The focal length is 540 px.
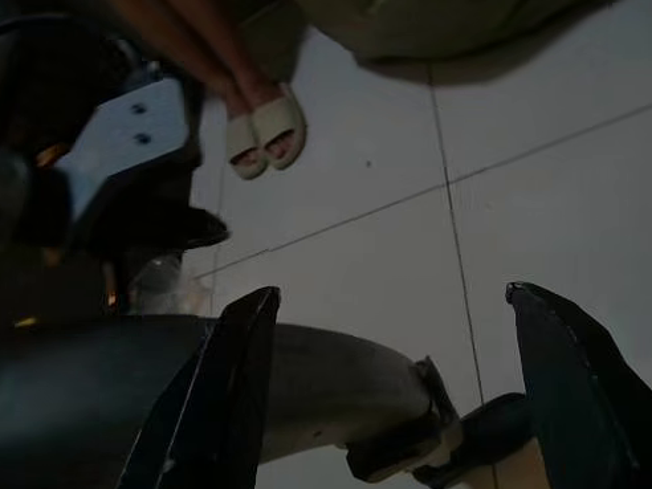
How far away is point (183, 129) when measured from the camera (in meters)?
0.263

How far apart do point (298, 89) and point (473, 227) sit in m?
0.581

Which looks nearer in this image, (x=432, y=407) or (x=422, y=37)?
(x=432, y=407)

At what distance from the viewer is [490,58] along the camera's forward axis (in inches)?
36.30

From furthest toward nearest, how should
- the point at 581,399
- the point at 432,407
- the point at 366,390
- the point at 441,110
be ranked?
the point at 441,110
the point at 432,407
the point at 366,390
the point at 581,399

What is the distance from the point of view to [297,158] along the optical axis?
1150 millimetres

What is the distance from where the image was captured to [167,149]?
0.261 m

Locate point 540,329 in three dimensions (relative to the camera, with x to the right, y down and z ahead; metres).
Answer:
(0.039, 0.016, 0.096)

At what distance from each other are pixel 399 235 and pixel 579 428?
85.3 centimetres

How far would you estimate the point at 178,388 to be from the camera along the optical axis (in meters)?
0.080

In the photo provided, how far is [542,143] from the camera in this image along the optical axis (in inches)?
32.06

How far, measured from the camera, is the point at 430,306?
2.794 ft

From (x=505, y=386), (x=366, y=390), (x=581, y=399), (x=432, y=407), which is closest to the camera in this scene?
(x=581, y=399)

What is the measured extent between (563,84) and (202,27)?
75.1 cm

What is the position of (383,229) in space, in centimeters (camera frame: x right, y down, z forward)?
(10.4, -2.7, 94.6)

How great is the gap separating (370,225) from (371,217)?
15 millimetres

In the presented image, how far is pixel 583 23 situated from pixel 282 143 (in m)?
0.628

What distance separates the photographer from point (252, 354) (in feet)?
0.297

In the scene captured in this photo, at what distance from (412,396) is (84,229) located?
0.253 metres

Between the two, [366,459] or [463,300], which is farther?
[463,300]

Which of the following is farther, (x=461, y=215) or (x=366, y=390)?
(x=461, y=215)

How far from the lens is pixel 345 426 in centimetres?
32.9

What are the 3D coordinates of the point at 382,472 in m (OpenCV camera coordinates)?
(0.044, 0.176, 0.417)
